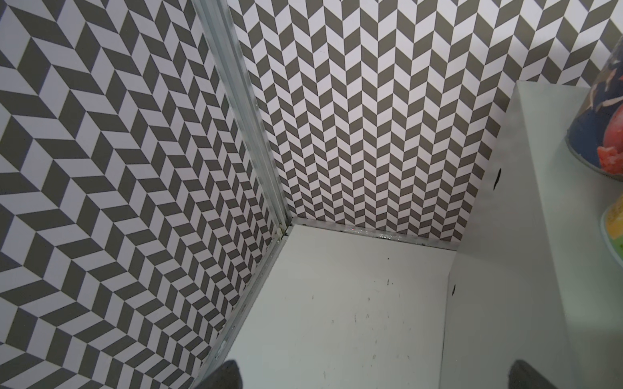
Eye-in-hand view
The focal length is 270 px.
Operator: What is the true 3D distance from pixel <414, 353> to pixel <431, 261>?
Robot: ~18.3 centimeters
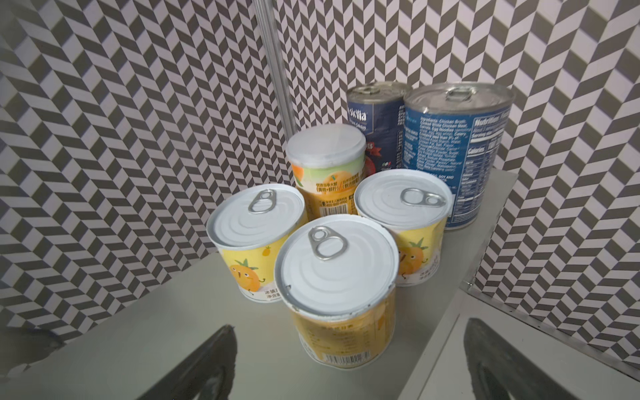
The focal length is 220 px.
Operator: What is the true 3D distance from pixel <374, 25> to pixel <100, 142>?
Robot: ~56.8 centimeters
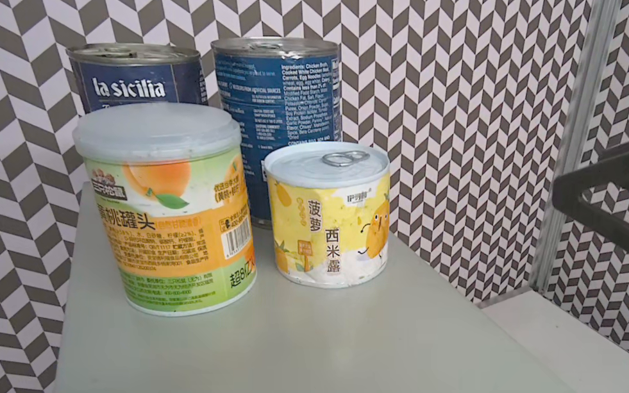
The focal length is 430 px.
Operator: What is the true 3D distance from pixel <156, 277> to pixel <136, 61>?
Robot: ~12.1 centimeters
